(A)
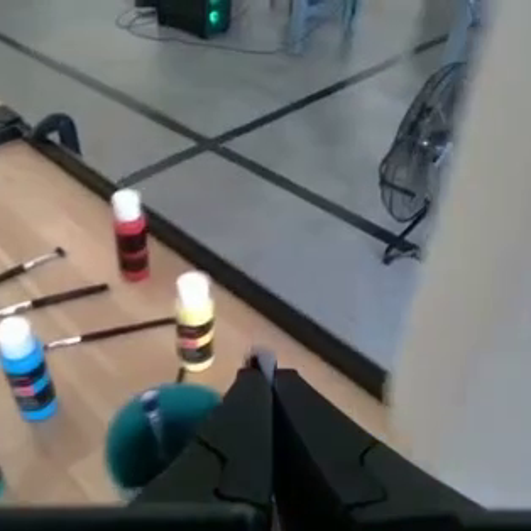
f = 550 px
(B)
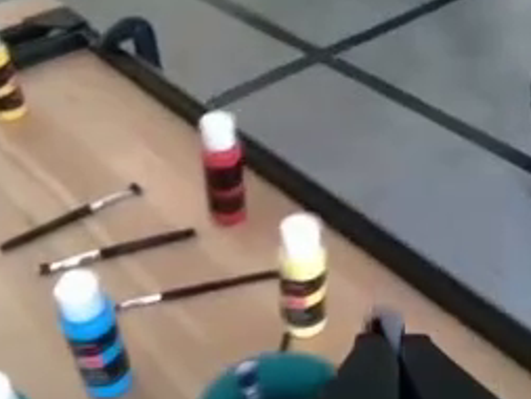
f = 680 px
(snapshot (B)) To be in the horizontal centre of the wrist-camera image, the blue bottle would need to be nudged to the right.
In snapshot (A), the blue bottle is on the left.
